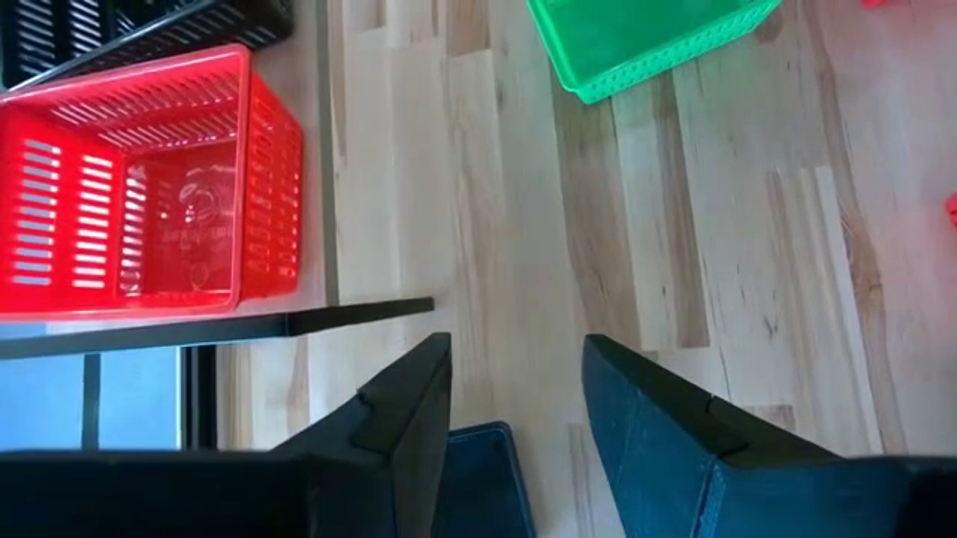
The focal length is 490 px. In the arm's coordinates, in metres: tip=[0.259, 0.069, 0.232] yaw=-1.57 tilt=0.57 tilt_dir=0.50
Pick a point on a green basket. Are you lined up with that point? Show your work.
Green basket: pixel (616, 39)
Going straight down, the gripper lands at: (599, 347)
Gap right in the image ≈ 0.021 m
Gap up in the image ≈ 0.230 m
Image right, in the arm's axes = (cos(yaw), sin(yaw)) = (cos(-1.57), sin(-1.57)) = (0.001, -1.000)
Image up, in the arm's axes = (-sin(yaw), cos(yaw)) = (1.000, 0.001)
Move = gap right × image right + gap up × image up = 0.021 × (0.001, -1.000) + 0.230 × (1.000, 0.001) = (0.230, -0.021) m
Target = tip + move = (0.259, 0.069) + (0.230, -0.021) = (0.489, 0.048) m
Length of the move = √(0.230² + (-0.021)²) = 0.231 m
Lined up (within 0.02 m)? 0.231 ≥ 0.02, so no
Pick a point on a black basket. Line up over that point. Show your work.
Black basket: pixel (87, 27)
Going straight down, the gripper lands at: (599, 347)
Gap right in the image ≈ -0.299 m
Gap up in the image ≈ 0.201 m
Image right, in the arm's axes = (cos(yaw), sin(yaw)) = (cos(-1.57), sin(-1.57)) = (0.001, -1.000)
Image up, in the arm's axes = (-sin(yaw), cos(yaw)) = (1.000, 0.001)
Move = gap right × image right + gap up × image up = -0.299 × (0.001, -1.000) + 0.201 × (1.000, 0.001) = (0.201, 0.299) m
Target = tip + move = (0.259, 0.069) + (0.201, 0.299) = (0.460, 0.368) m
Length of the move = √(0.201² + 0.299²) = 0.360 m
Already lined up (within 0.02 m)? 0.360 ≥ 0.02, so no
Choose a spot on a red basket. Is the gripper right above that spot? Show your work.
Red basket: pixel (151, 148)
Going straight down, the gripper lands at: (599, 347)
Gap right in the image ≈ -0.241 m
Gap up in the image ≈ 0.115 m
Image right, in the arm's axes = (cos(yaw), sin(yaw)) = (cos(-1.57), sin(-1.57)) = (0.001, -1.000)
Image up, in the arm's axes = (-sin(yaw), cos(yaw)) = (1.000, 0.001)
Move = gap right × image right + gap up × image up = -0.241 × (0.001, -1.000) + 0.115 × (1.000, 0.001) = (0.115, 0.241) m
Target = tip + move = (0.259, 0.069) + (0.115, 0.241) = (0.374, 0.310) m
Length of the move = √(0.115² + 0.241²) = 0.267 m
Lined up (within 0.02 m)? 0.267 ≥ 0.02, so no
